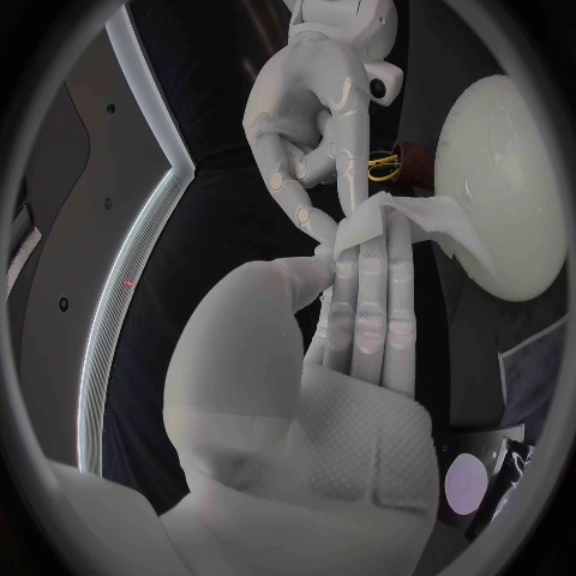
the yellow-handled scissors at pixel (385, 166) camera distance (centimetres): 30.3
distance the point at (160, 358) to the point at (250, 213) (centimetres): 83.8
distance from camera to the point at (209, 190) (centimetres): 110.1
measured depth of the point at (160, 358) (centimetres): 70.5
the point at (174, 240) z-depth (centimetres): 99.8
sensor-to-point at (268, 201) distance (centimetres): 88.4
